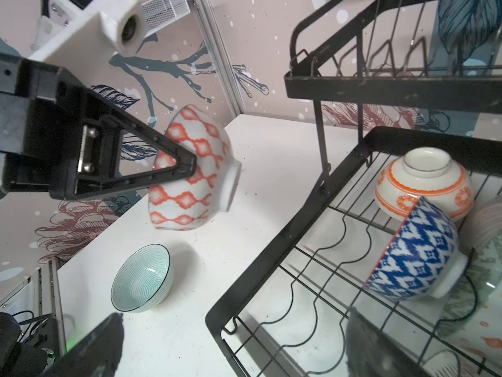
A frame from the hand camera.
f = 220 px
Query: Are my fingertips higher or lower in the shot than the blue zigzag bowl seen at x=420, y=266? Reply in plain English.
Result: In the shot, the fingertips appear lower than the blue zigzag bowl seen at x=420, y=266.
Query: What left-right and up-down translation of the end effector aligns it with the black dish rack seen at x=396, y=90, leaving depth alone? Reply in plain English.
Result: Getting the TCP in line with the black dish rack takes 10.6 cm right and 8.0 cm up.
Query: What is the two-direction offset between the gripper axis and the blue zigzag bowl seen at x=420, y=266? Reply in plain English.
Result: The in-plane displacement from the gripper axis to the blue zigzag bowl seen at x=420, y=266 amounts to 16.9 cm right and 5.5 cm down.
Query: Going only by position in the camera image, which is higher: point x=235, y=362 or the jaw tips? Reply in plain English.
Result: In the camera image, the jaw tips appear higher than point x=235, y=362.
